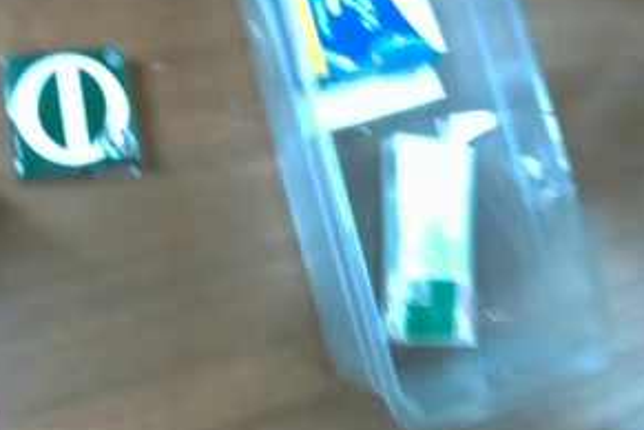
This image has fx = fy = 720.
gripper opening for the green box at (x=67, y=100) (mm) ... 62
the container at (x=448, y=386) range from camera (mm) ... 433
